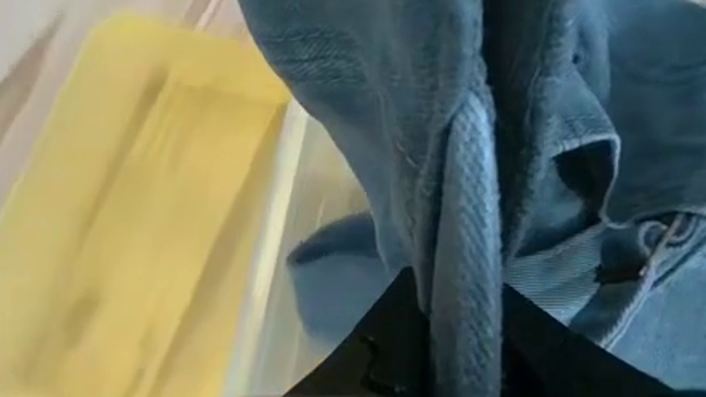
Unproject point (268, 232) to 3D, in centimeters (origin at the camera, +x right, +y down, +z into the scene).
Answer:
(-5.8, 2.4, 36.5)

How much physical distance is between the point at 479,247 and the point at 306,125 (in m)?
0.329

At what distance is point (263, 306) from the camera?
1.149ft

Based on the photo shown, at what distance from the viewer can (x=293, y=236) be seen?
1.190 ft

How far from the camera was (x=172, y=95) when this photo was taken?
1.330 ft

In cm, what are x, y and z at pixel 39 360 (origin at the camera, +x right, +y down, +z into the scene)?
(-20.2, 10.6, 35.1)

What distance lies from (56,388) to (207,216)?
0.466 ft

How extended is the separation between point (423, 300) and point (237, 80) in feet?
1.144

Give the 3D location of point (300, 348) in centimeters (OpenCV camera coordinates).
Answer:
(-3.3, 9.7, 33.9)

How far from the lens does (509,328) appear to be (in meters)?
0.074

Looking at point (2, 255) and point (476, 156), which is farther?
point (2, 255)

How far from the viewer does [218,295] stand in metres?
0.355

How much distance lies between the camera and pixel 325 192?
0.370 metres

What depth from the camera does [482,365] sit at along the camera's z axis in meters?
0.067

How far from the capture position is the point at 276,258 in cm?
36.0

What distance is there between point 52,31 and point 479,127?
46.8 cm

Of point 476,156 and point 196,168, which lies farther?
point 196,168

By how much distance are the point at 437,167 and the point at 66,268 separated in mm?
367

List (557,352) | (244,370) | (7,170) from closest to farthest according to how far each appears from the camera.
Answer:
(557,352) < (244,370) < (7,170)

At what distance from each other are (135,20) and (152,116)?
8.8cm

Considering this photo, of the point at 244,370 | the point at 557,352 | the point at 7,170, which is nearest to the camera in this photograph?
the point at 557,352

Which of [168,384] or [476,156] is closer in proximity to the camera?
[476,156]

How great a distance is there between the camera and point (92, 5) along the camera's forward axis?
0.443 meters
